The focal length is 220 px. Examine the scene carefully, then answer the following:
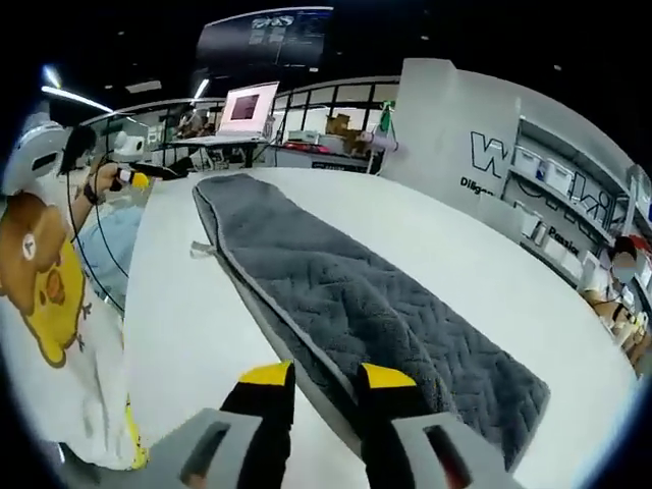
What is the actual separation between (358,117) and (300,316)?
171.95 inches

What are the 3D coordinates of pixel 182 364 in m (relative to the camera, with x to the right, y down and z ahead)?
(-0.106, 0.074, 0.117)

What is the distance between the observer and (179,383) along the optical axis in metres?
0.104

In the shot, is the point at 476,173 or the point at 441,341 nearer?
the point at 441,341

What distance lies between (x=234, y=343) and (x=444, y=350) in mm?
172

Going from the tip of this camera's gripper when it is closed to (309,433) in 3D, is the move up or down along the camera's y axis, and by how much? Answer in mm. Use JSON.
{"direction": "down", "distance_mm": 49}

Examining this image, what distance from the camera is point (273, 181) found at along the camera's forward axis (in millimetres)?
621

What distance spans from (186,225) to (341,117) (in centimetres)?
301.1

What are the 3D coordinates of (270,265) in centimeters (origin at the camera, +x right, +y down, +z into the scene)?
(-6.0, 0.3, 21.9)

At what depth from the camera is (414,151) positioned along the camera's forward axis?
239.4cm

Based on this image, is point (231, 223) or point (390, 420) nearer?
point (390, 420)

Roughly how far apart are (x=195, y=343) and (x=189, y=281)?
0.081m

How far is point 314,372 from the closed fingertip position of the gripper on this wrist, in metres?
0.031

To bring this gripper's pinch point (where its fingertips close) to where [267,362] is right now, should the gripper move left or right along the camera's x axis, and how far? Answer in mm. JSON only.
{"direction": "left", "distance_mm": 55}

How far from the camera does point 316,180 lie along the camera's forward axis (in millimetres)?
732

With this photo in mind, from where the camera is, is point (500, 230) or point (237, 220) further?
point (500, 230)

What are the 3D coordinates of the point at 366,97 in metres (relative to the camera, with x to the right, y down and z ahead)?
(0.734, -3.147, 3.139)

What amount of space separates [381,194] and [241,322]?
0.713 m

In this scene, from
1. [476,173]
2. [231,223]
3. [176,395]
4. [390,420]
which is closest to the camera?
[390,420]

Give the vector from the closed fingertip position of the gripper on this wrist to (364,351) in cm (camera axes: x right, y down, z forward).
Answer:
(1.5, 0.9, 1.7)

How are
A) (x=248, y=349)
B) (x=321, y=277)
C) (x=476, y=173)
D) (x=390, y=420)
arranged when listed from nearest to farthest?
(x=390, y=420)
(x=248, y=349)
(x=321, y=277)
(x=476, y=173)

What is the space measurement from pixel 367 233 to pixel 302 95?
5891mm

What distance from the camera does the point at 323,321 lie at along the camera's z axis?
16.6 centimetres

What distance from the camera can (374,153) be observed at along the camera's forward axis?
2.435m

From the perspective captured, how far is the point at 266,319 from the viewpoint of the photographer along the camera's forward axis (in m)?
0.173

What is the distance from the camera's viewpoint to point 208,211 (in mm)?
334

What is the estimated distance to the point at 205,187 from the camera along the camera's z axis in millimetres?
426
